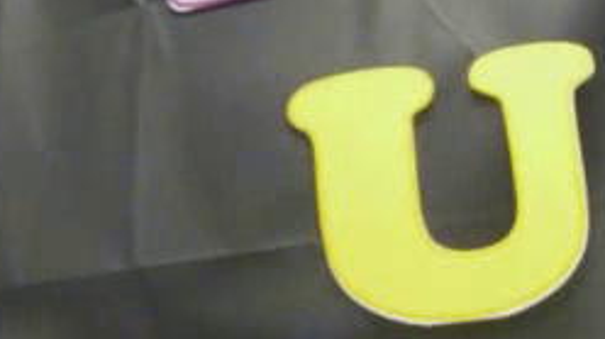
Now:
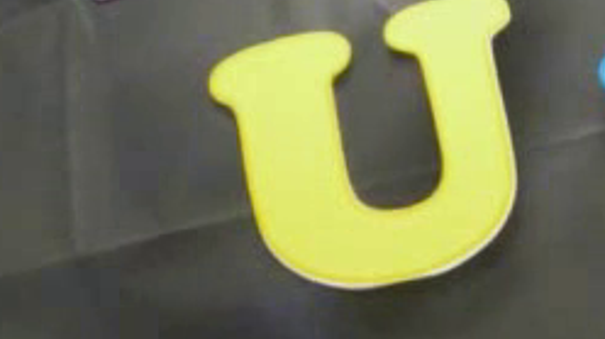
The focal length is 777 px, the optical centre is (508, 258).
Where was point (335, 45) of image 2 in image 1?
[418, 81]
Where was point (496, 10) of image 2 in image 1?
[580, 62]
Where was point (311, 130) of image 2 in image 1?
[387, 164]
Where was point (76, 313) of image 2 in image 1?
[129, 324]
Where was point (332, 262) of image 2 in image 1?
[399, 297]
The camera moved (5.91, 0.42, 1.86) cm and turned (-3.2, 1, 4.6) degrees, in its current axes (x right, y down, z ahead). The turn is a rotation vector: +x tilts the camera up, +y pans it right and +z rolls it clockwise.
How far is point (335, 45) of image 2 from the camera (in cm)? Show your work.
Match in image 1: (418, 81)
Lens distortion: too large to triangulate
Depth by eye ≈ 85.1 cm
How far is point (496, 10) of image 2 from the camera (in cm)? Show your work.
Match in image 1: (580, 62)
Lens distortion: too large to triangulate
Depth by eye ≈ 82.6 cm
